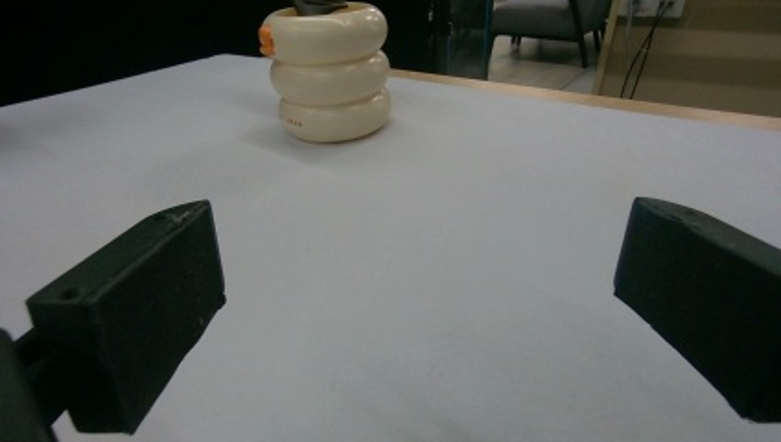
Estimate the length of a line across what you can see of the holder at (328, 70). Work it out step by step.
Real size ≈ 9.9 cm
Edges: (271, 79), (390, 66)
Apparent size = √((390 − 271)² + (79 − 66)²) = 120 px
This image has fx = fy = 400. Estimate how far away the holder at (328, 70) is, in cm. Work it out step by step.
Depth = focal length × real size ÷ apparent size = 400 × 9.9 ÷ 120 = 33.0 cm
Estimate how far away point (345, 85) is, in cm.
31.6
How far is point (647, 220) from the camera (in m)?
0.081
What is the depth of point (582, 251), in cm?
21.0
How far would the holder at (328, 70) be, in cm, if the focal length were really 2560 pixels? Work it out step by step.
Depth = focal length × real size ÷ apparent size = 2560 × 9.9 ÷ 120 = 211.2 cm
